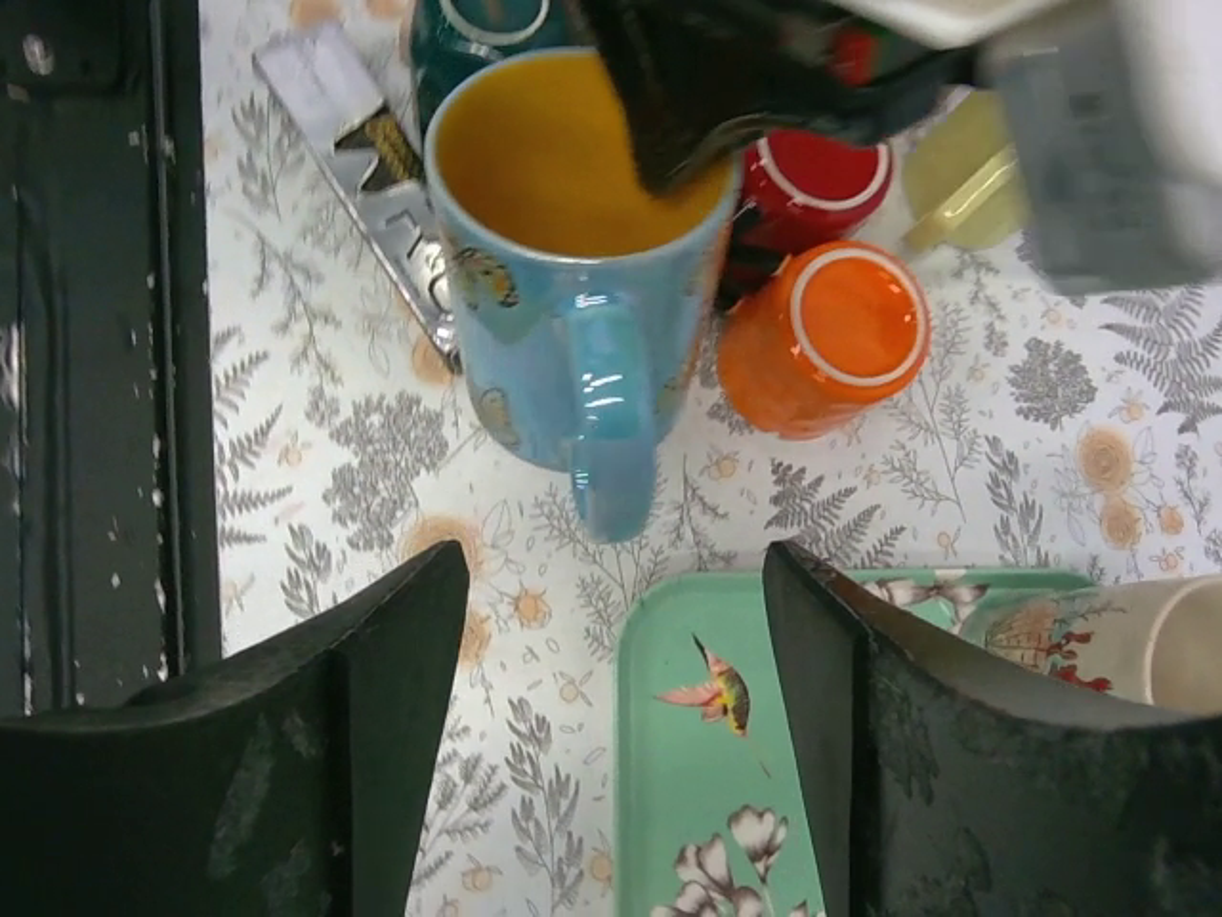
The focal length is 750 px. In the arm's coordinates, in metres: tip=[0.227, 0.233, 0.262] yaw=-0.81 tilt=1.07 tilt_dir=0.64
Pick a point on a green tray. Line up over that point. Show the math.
Green tray: pixel (690, 774)
Spot straight below the gripper: (517, 593)
Error right in the picture ≈ 0.091 m
Error up in the picture ≈ -0.095 m
Picture right, in the arm's axes = (cos(yaw), sin(yaw)) = (cos(-0.81), sin(-0.81)) = (0.689, -0.724)
Picture up, in the arm's axes = (-sin(yaw), cos(yaw)) = (0.724, 0.689)
Move = error right · picture right + error up · picture up = 0.091 · (0.689, -0.724) + (-0.095) · (0.724, 0.689) = (-0.006, -0.131) m
Target = tip + move = (0.227, 0.233) + (-0.006, -0.131) = (0.221, 0.102) m
Length of the move = √((-0.006)² + (-0.131)²) = 0.131 m
Lined up already (within 0.02 m)? 0.131 ≥ 0.02, so no
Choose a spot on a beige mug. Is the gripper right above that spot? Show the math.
Beige mug: pixel (1138, 640)
Spot straight below the gripper: (517, 593)
Error right in the picture ≈ 0.240 m
Error up in the picture ≈ -0.025 m
Picture right, in the arm's axes = (cos(yaw), sin(yaw)) = (cos(-0.81), sin(-0.81)) = (0.689, -0.724)
Picture up, in the arm's axes = (-sin(yaw), cos(yaw)) = (0.724, 0.689)
Move = error right · picture right + error up · picture up = 0.240 · (0.689, -0.724) + (-0.025) · (0.724, 0.689) = (0.147, -0.191) m
Target = tip + move = (0.227, 0.233) + (0.147, -0.191) = (0.374, 0.042) m
Length of the move = √(0.147² + (-0.191)²) = 0.241 m
Lined up (within 0.02 m)? 0.241 ≥ 0.02, so no
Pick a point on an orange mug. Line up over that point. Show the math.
Orange mug: pixel (829, 342)
Spot straight below the gripper: (517, 593)
Error right in the picture ≈ 0.140 m
Error up in the picture ≈ 0.114 m
Picture right, in the arm's axes = (cos(yaw), sin(yaw)) = (cos(-0.81), sin(-0.81)) = (0.689, -0.724)
Picture up, in the arm's axes = (-sin(yaw), cos(yaw)) = (0.724, 0.689)
Move = error right · picture right + error up · picture up = 0.140 · (0.689, -0.724) + 0.114 · (0.724, 0.689) = (0.179, -0.023) m
Target = tip + move = (0.227, 0.233) + (0.179, -0.023) = (0.406, 0.210) m
Length of the move = √(0.179² + (-0.023)²) = 0.180 m
Lined up already (within 0.02 m)? 0.180 ≥ 0.02, so no
